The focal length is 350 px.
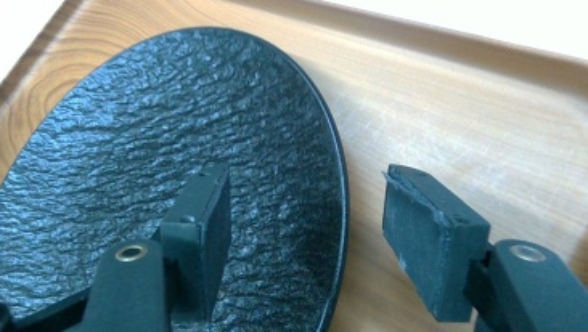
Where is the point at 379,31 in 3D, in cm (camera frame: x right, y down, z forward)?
(3.9, -6.2, 16.2)

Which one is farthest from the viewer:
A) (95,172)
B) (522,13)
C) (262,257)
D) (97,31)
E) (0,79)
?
(0,79)

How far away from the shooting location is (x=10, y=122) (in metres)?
0.27

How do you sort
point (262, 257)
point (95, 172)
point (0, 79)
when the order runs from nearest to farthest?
point (262, 257)
point (95, 172)
point (0, 79)

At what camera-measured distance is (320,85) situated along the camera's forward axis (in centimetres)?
16.7

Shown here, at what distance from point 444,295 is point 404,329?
0.05 m

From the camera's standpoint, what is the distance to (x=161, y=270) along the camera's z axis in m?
0.06

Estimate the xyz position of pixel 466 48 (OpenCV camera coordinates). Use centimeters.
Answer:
(6.8, -4.6, 14.1)

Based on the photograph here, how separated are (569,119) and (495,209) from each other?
0.132 feet

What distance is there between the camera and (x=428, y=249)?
0.08 metres

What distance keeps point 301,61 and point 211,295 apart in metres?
0.13

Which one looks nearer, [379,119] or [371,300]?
[371,300]

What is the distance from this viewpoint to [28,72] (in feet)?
0.92

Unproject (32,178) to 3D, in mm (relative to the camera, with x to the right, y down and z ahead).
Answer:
(-151, 7, 194)

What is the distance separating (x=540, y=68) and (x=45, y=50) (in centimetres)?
34.1

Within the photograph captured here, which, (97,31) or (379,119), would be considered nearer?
(379,119)

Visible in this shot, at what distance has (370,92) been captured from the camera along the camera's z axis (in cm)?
15.6

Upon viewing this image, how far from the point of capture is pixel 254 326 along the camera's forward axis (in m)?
0.11

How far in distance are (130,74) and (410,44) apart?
0.487ft

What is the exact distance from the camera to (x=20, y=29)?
325mm

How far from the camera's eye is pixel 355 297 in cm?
12.6

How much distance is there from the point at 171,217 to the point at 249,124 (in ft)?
0.30
